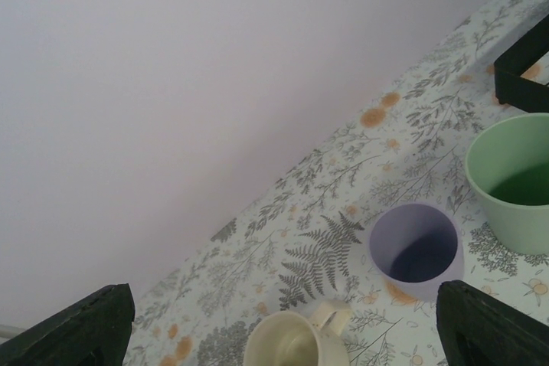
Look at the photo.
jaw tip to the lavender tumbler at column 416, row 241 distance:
11.5 inches
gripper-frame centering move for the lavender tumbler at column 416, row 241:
right 5.6 inches; down 5.2 inches
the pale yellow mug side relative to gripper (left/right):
right
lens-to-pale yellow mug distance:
15.7 inches
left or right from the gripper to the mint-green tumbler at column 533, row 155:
right
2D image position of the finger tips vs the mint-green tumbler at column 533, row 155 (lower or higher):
lower
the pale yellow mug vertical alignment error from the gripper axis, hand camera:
down 10.6 inches
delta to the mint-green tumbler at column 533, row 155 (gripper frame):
right 8.9 inches; down 1.3 inches; forward 8.2 inches
